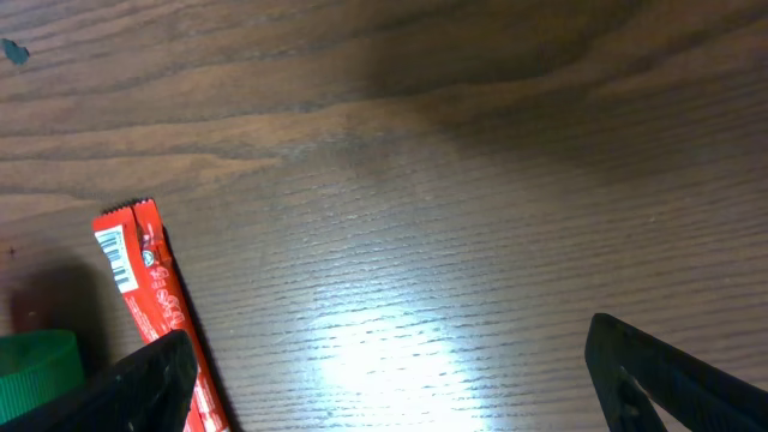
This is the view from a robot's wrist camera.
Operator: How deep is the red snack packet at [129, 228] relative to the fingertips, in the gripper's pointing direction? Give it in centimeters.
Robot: Around 10.1 centimeters forward.
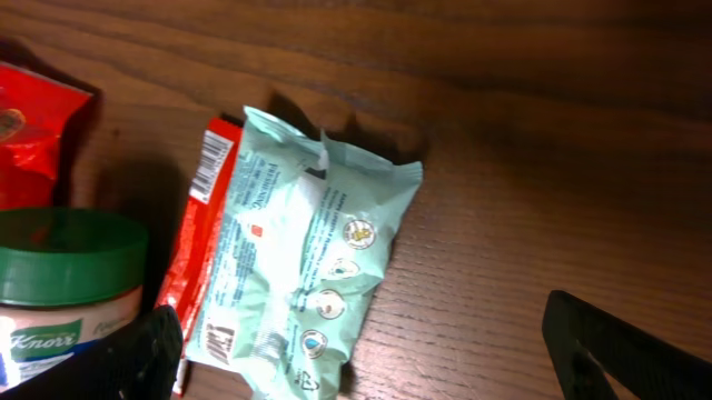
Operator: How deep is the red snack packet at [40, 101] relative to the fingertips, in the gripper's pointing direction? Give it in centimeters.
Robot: Around 12.0 centimeters forward.
